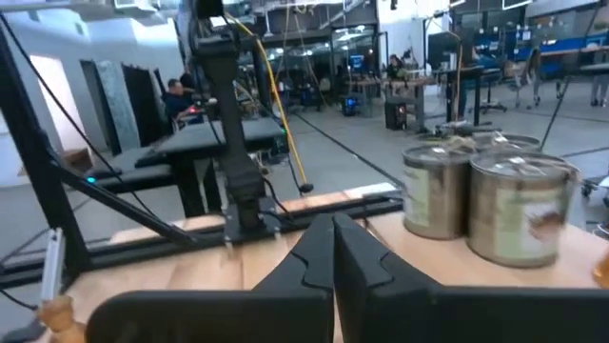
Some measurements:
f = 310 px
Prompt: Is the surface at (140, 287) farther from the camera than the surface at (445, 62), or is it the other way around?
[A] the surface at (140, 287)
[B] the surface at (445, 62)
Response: B

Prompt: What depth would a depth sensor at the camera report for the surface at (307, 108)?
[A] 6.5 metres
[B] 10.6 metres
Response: A

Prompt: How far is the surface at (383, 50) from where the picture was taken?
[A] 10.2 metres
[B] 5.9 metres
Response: B

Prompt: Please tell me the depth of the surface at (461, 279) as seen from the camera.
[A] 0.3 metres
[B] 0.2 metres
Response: A

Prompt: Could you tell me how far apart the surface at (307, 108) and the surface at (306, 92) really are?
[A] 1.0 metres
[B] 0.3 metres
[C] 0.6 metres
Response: B

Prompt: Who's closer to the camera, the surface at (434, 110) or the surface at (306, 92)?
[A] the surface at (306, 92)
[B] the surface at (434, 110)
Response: B

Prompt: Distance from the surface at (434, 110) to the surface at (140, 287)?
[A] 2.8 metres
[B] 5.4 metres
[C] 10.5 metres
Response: B

